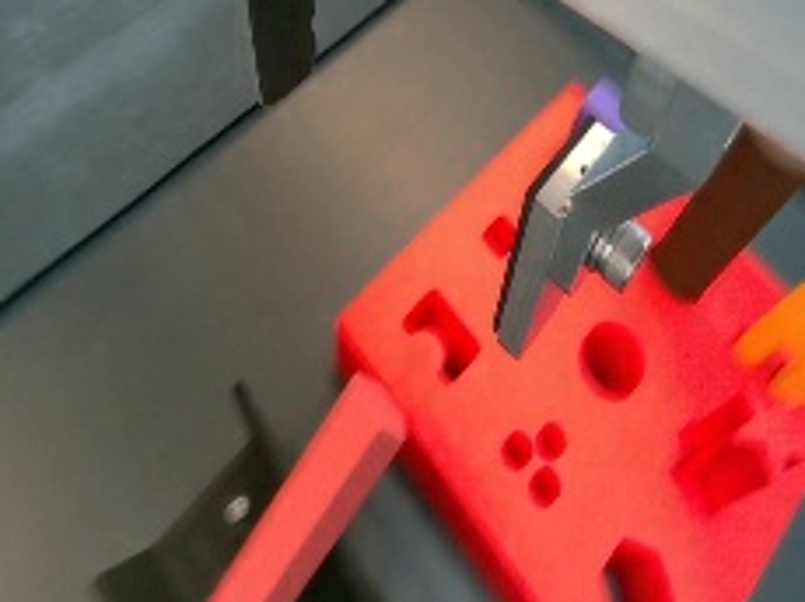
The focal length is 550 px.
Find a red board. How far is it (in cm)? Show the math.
Location: (624, 488)
Endpoints: (473, 554), (763, 270)
Apparent span = √((763 − 473)² + (554 − 270)²) = 406 px
True span ≈ 23.6 cm
Distance = focal length × true span / apparent span = 550 × 23.6 / 406 = 32.0 cm
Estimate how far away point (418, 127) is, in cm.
44.7
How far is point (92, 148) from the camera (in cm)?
38.5
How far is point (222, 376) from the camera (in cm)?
36.3
